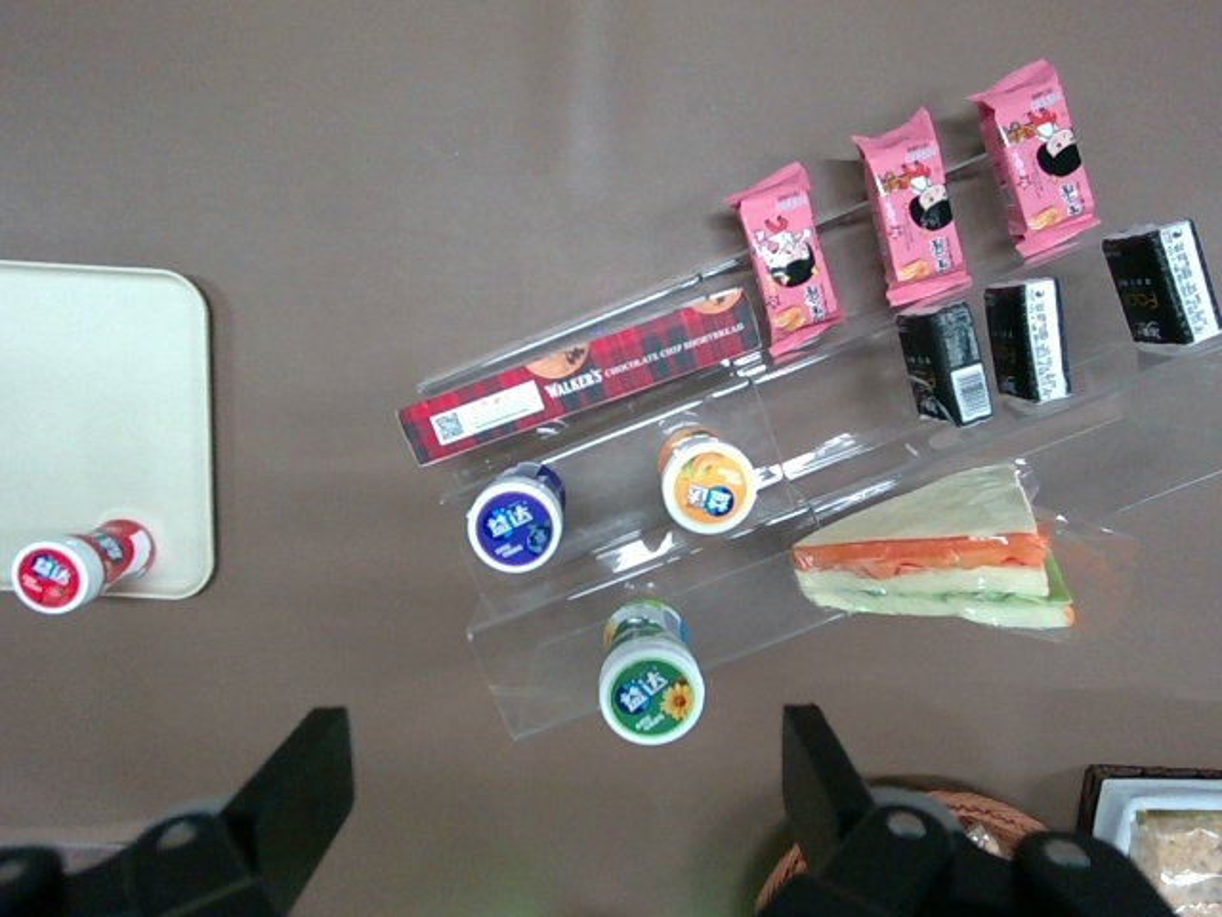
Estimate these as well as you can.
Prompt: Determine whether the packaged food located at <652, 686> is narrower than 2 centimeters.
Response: No.

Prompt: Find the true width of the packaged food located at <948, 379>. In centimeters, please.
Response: Probably around 4.4 centimeters.

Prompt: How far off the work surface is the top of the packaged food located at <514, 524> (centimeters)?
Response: Its top is 17.5 centimeters up.

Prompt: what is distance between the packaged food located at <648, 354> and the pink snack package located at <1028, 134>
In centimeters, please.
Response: ~30.1 centimeters

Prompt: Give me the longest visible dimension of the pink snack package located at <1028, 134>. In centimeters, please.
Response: 12.1 centimeters end to end.

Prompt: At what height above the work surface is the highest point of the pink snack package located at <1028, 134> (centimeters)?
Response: Its top is 7.1 centimeters up.

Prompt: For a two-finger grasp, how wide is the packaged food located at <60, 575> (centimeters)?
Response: That'd be about 4.7 centimeters.

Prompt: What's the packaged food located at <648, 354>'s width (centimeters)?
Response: Roughly 4.3 centimeters.

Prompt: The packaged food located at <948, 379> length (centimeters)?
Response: Around 7.5 centimeters long.

